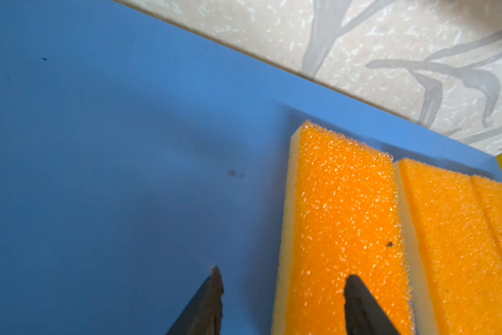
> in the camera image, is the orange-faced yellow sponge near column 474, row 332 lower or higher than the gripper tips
Lower.
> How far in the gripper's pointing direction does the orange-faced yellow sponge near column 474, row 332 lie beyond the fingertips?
Roughly 0.025 metres.
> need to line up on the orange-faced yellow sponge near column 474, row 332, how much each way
Right by 0.106 metres; down by 0.069 metres.
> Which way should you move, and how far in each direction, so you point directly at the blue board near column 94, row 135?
Left by 0.092 metres; up by 0.027 metres.
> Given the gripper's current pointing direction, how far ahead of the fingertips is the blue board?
Roughly 0.061 metres.
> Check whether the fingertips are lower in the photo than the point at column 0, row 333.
No.
